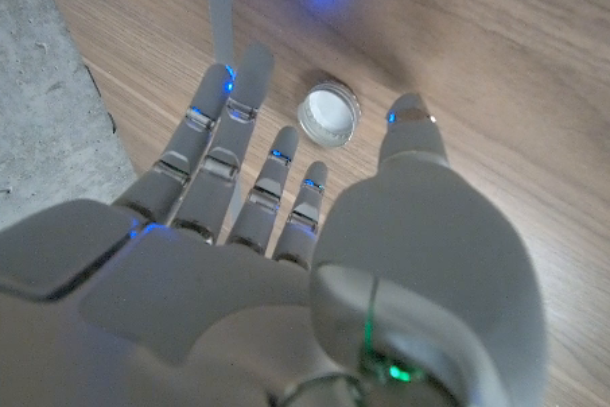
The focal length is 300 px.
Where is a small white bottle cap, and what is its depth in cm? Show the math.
Position in the image: (329, 115)
Edge pixels: (305, 98), (354, 131)
Span in the image = √((354 − 305)² + (131 − 98)²) = 59 px
Actual span ≈ 3.5 cm
Depth = focal length × actual span / span in the image = 300 × 3.5 / 59 = 17.8 cm
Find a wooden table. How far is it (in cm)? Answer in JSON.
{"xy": [571, 126], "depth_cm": 12.6}
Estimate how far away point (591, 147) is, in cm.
12.7
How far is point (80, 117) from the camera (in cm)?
38.9
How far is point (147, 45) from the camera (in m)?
0.26
